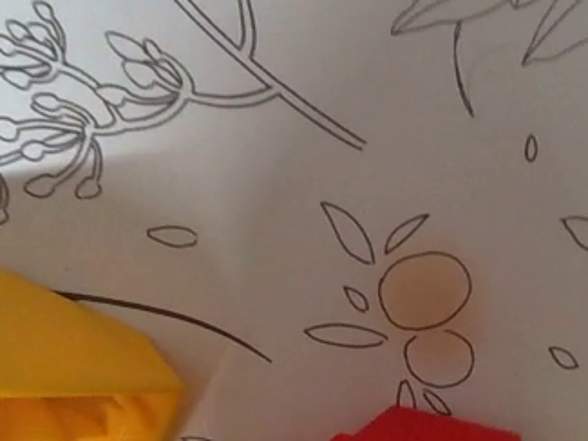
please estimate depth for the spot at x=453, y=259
3.7 inches or so.
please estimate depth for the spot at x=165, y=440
4.2 inches or so.
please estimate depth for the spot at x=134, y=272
4.0 inches or so.
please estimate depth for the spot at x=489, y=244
3.7 inches or so.
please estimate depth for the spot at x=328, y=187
3.8 inches or so.
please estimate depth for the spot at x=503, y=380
3.8 inches or so.
